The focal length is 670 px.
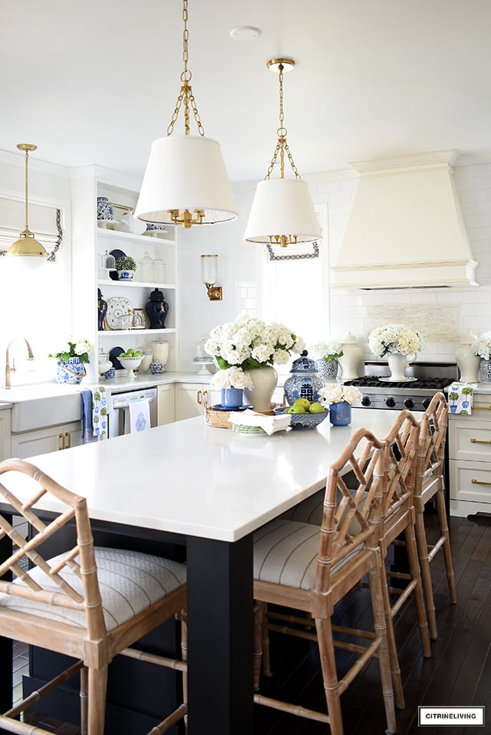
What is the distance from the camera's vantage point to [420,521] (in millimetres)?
2898

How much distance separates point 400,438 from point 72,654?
4.71ft

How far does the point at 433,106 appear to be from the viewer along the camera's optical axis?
159 inches

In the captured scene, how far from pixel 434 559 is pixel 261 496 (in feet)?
7.74

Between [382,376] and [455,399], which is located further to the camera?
[382,376]

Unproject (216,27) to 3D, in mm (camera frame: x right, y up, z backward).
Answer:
(-126, 1493, -2943)

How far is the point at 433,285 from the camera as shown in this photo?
196 inches

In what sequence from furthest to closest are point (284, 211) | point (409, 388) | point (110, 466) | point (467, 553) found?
1. point (409, 388)
2. point (467, 553)
3. point (284, 211)
4. point (110, 466)

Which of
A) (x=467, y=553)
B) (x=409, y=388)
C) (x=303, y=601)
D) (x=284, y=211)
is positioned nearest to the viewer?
(x=303, y=601)

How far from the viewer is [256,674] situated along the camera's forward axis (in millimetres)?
2533

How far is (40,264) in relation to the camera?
4.64m

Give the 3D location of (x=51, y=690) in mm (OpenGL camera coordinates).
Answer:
(-634, -1055, -2184)

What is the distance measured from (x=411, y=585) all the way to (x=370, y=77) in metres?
2.57

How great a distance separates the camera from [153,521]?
5.61 feet

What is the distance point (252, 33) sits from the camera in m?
2.99

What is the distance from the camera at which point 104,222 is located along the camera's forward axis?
222 inches

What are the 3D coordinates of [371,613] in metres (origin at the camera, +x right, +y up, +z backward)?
(0.60, -1.18, -3.21)

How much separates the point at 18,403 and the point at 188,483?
253cm

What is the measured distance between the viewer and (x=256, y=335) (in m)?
3.03

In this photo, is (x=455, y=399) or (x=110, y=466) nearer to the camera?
(x=110, y=466)

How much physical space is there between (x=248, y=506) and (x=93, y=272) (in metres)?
4.01

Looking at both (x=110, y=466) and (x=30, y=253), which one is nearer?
(x=110, y=466)

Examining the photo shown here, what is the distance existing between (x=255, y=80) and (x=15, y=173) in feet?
7.49
